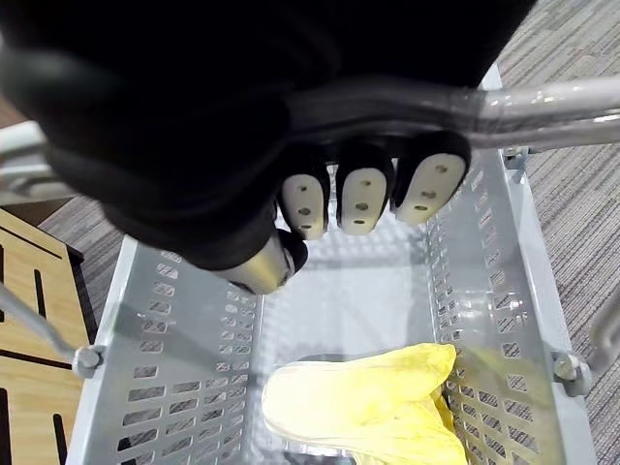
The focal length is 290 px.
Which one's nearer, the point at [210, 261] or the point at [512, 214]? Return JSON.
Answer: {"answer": "point at [210, 261]"}
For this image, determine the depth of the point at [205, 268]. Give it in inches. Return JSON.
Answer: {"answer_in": 3.2}
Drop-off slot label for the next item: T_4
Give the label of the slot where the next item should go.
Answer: T_4
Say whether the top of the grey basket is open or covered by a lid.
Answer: open, no lid
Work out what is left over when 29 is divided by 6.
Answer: 5
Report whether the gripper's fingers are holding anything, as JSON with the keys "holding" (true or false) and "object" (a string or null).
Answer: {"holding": false, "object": null}
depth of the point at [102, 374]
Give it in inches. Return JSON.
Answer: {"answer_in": 6.0}
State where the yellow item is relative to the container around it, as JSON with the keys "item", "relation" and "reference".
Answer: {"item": "yellow item", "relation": "in", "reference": "grey basket"}
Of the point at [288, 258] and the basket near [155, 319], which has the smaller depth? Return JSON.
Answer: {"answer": "point at [288, 258]"}
